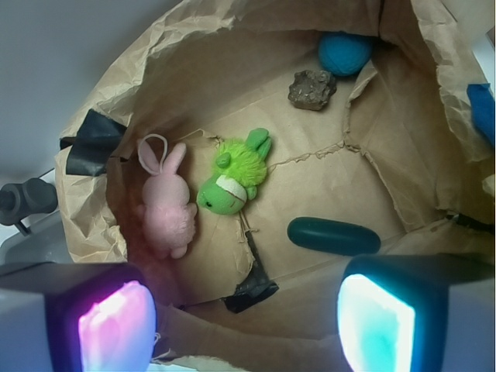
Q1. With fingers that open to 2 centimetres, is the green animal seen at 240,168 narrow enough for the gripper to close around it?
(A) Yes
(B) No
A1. B

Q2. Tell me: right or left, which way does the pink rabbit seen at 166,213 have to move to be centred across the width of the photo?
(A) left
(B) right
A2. B

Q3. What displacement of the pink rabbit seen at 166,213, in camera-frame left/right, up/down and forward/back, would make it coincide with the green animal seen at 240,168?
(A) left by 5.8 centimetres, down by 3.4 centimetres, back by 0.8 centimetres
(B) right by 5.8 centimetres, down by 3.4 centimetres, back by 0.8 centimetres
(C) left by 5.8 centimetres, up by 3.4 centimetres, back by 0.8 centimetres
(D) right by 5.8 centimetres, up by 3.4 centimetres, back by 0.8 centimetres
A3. D

